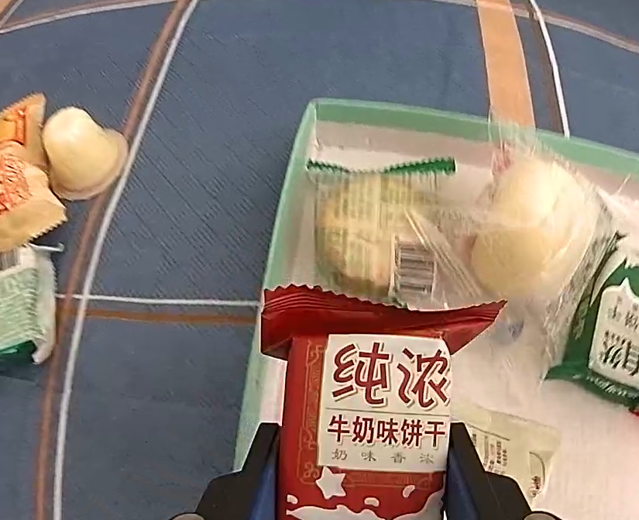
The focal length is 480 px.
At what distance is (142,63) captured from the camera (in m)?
0.27

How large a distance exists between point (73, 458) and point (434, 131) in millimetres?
217

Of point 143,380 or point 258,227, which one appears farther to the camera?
point 258,227

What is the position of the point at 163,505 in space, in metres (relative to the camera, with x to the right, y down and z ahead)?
(-0.064, 0.095, 0.164)

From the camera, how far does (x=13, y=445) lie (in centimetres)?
17.4

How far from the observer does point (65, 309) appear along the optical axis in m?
0.20

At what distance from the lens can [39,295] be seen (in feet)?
0.61

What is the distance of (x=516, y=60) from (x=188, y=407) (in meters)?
0.27

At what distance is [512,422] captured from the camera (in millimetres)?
169

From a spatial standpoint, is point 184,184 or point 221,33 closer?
point 184,184

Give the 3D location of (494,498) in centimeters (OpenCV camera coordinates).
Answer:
(3.3, 4.5, 7.7)

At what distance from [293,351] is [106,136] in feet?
0.61

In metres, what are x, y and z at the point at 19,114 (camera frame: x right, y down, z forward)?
(-0.176, -0.089, 0.230)

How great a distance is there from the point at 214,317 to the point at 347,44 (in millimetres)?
178

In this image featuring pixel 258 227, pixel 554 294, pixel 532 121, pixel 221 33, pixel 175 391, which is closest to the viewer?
pixel 554 294

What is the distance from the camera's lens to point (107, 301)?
0.20 m

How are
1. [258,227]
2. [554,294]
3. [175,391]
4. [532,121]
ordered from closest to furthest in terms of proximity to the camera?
[554,294]
[175,391]
[258,227]
[532,121]

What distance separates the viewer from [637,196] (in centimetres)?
21.5

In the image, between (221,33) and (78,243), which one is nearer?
(78,243)

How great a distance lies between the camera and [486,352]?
0.18m

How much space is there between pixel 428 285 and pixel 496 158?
0.242 ft

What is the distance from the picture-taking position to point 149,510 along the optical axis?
0.535 ft

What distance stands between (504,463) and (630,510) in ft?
0.24
